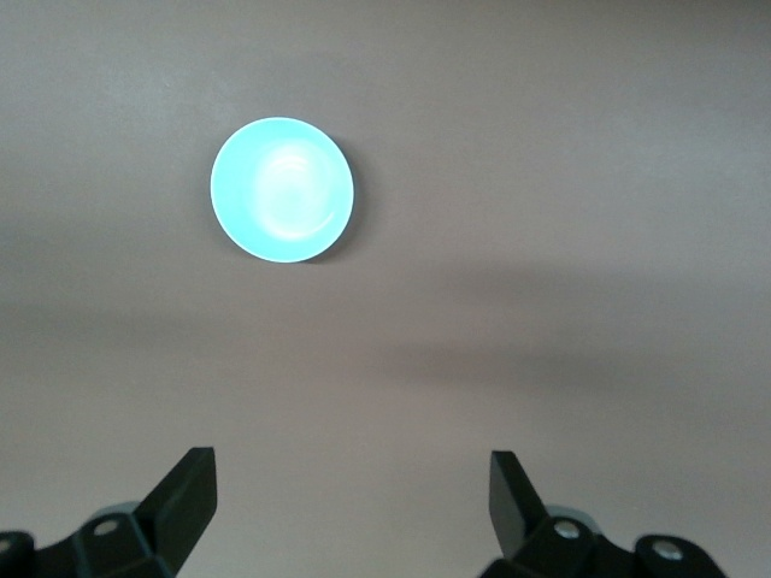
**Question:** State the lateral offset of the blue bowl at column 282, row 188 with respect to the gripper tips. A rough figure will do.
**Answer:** 8 centimetres left

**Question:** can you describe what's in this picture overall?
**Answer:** a round, light turquoise object that looks like a bowl or dish sits on a plain grayish surface. two black gripper fingers with metal screws come in from the bottom corners. the rest of the surface is empty apart from some soft shadows.

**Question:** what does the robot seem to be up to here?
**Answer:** probably reaching for the turquoise bowl

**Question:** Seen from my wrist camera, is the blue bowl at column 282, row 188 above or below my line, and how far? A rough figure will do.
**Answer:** 12 centimetres up

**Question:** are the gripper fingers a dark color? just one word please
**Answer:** yes

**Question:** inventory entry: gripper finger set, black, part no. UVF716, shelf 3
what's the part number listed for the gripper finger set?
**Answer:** the part number listed is UVF716.

